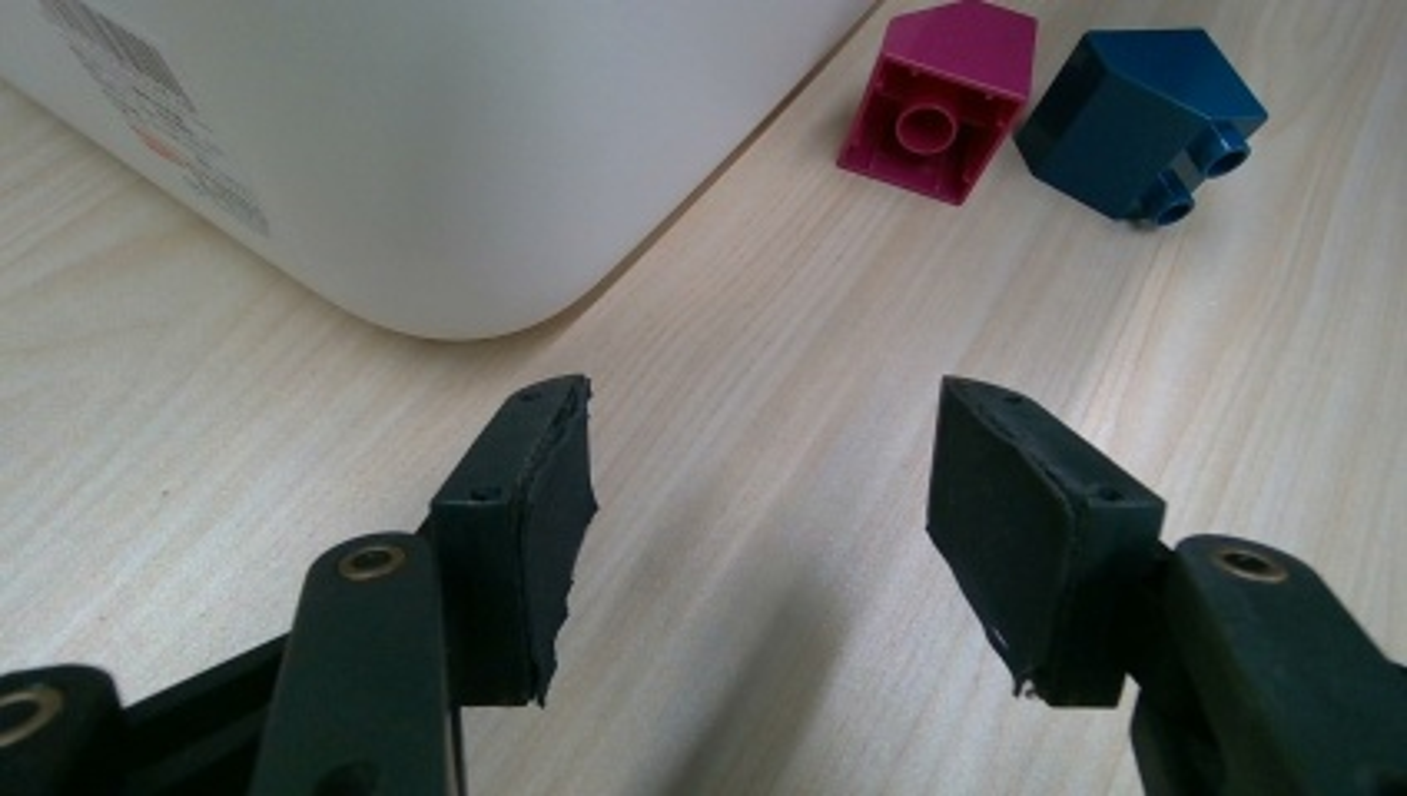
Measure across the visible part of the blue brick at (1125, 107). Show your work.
True size ~ 4.3 cm
Endpoints: (1066, 67), (1222, 174)
Size in the image = sqrt((1222 - 1066)**2 + (174 - 67)**2) = 189 px
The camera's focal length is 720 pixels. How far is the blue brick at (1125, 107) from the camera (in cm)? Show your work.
Depth = focal length * true size / size in the image = 720 * 4.3 / 189 = 16.4 cm
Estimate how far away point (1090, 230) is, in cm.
17.4
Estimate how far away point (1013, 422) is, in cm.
7.6
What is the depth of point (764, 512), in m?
0.131
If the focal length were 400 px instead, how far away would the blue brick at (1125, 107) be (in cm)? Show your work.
Depth = focal length * true size / size in the image = 400 * 4.3 / 189 = 9.1 cm
